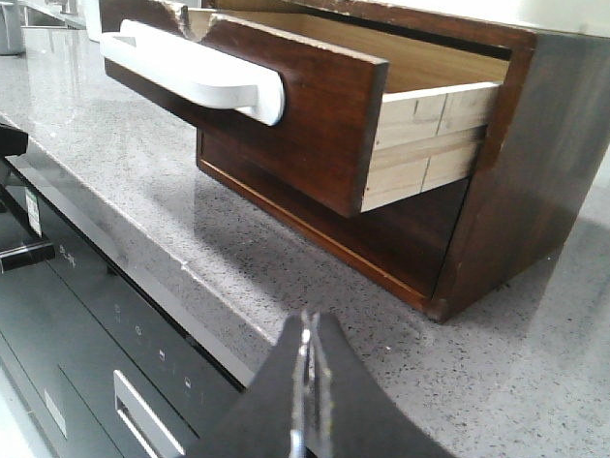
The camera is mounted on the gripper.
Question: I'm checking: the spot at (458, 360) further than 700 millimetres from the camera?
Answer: No

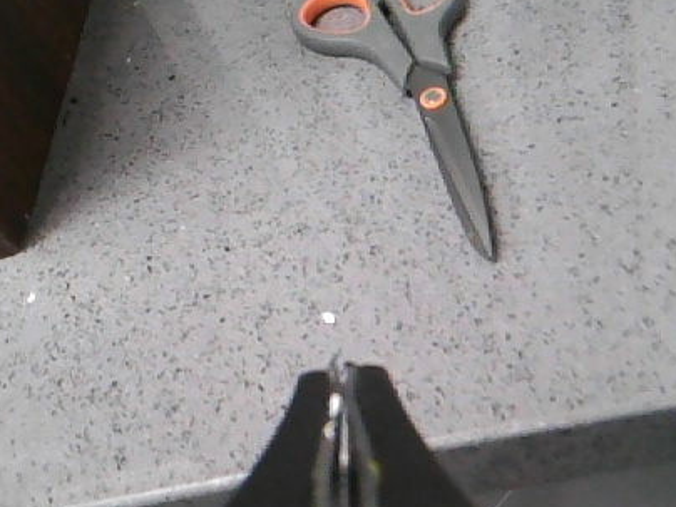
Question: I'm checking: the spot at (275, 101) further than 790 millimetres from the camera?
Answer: No

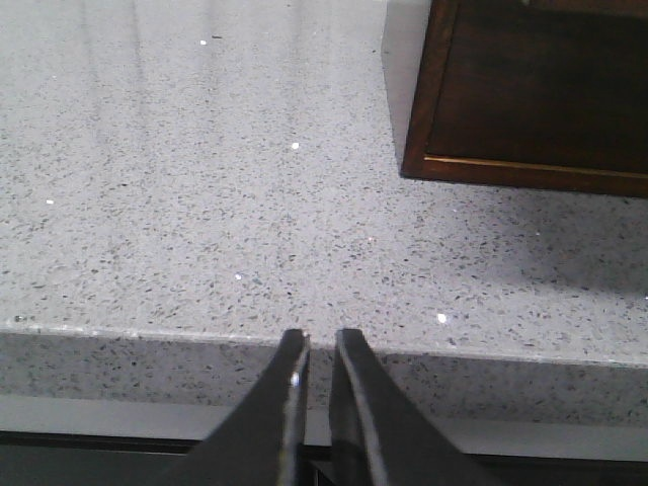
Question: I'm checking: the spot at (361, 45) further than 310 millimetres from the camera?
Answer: Yes

